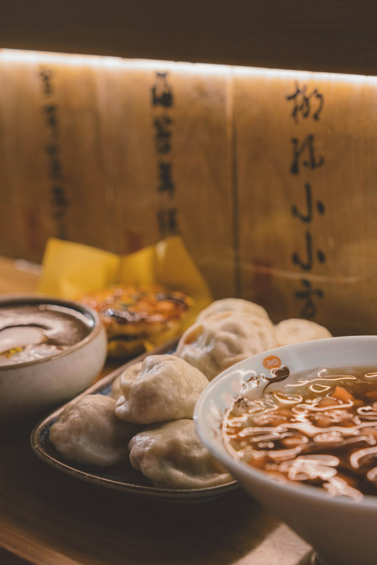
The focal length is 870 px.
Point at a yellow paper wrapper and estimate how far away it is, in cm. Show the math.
Position in the image: (125, 269)
Opposite edges: (43, 266), (204, 281)
Size in the image = √((204 - 43)² + (281 - 266)²) = 162 px
Physical size ≈ 18.5 cm
Depth = focal length × physical size / size in the image = 870 × 18.5 / 162 = 99.4 cm
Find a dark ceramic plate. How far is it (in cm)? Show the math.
Position in the image: (118, 471)
Opposite edges: (37, 423), (217, 496)
Size in the image = √((217 - 37)² + (496 - 423)²) = 194 px
Physical size ≈ 14.4 cm
Depth = focal length × physical size / size in the image = 870 × 14.4 / 194 = 64.6 cm
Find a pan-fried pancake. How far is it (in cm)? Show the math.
Position in the image: (138, 315)
Opposite edges: (83, 303), (187, 313)
Size in the image = √((187 - 83)² + (313 - 303)²) = 104 px
Physical size ≈ 10.7 cm
Depth = focal length × physical size / size in the image = 870 × 10.7 / 104 = 89.5 cm
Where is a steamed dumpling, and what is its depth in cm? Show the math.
Position in the image: (175, 457)
Opposite edges: (132, 439), (232, 480)
Size in the image = √((232 - 132)² + (480 - 439)²) = 108 px
Physical size ≈ 7.7 cm
Depth = focal length × physical size / size in the image = 870 × 7.7 / 108 = 62.0 cm
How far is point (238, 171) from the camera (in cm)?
89.6
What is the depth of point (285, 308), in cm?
89.9
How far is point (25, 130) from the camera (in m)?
1.15
